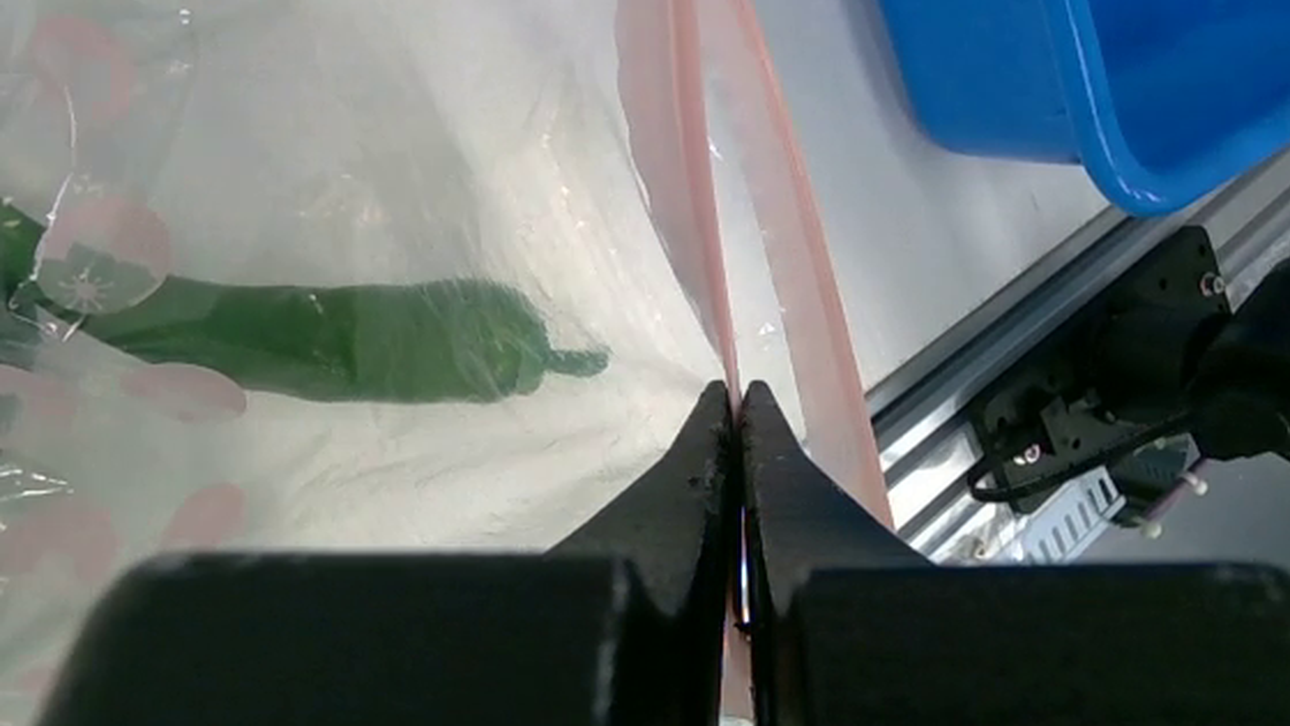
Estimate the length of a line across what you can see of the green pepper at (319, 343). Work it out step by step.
Real size ≈ 3.8 cm
Edge pixels: (319, 399), (320, 288)
Size in pixels = √((320 - 319)² + (399 - 288)²) = 111 px
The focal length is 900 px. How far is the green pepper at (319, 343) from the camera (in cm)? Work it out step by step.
Distance from the camera = focal length × real size / size in pixels = 900 × 3.8 / 111 = 30.8 cm
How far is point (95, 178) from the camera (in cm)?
27.2
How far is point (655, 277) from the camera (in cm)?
37.1
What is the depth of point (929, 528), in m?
0.446
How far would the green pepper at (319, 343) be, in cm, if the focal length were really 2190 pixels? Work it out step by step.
Distance from the camera = focal length × real size / size in pixels = 2190 × 3.8 / 111 = 75.0 cm
